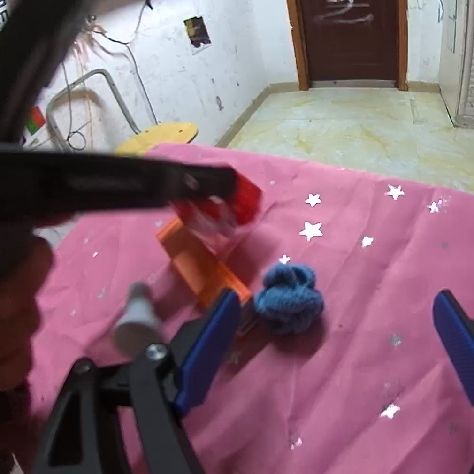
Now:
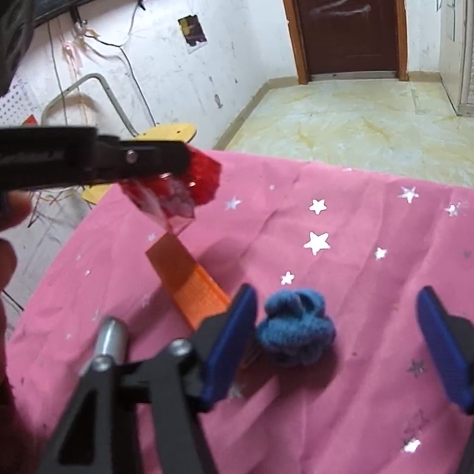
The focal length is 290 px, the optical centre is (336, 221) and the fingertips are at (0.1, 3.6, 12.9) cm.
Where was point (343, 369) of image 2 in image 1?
[330, 339]
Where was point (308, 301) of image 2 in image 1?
[301, 274]
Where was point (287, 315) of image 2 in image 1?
[283, 284]
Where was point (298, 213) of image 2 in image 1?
[295, 205]
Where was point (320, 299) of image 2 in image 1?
[311, 273]
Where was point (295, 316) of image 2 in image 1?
[290, 286]
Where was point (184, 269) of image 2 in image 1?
[191, 250]
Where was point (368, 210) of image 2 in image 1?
[358, 205]
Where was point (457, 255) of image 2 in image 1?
[436, 245]
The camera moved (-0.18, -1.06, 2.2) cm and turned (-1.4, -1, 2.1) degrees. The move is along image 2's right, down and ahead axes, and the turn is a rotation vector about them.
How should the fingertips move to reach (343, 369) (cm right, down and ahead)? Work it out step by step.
Same point in image 1: (330, 339)
Lens distortion: too large to triangulate
Depth by eye ~ 12.1 cm
Right of the camera ~ 0.3 cm
Down from the camera ~ 6.8 cm
From the fingertips = (right, down, depth) - fingertips = (0.3, 6.8, 12.1) - (0.1, 3.6, 12.9) = (0.2, 3.2, -0.8) cm
Is that point where the fingertips would close? no
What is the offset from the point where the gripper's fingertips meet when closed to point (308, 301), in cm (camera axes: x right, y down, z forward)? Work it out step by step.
Same point in image 1: (301, 274)
Lens distortion: small
Without the rotation = (301, 274) rotated by (1.4, 1, -2.1) degrees = (308, 268)
Parallax in y = 268 - 301 = -33 px
Pixels from centre = 268 - 221 = 47 px
Depth = (focal length * move down - pixels from centre * move ahead) / parallax = (290 * (-1.06) - 47 * 2.2) / (-33) = (-307.4 - 103.4) / (-33) = -410.8 / (-33) = 12.4 cm
Right of the camera = (x - centre x) * depth / focal length = (308 - 336) * 12.4 / 290 = -1.2 cm
Down from the camera = (y - centre y) * depth / focal length = (301 - 221) * 12.4 / 290 = 3.4 cm
From the fingertips = (right, down, depth) - fingertips = (-1.2, 3.4, 12.4) - (0.1, 3.6, 12.9) = (-1.3, -0.2, -0.5) cm
Is that point where the fingertips would close? yes
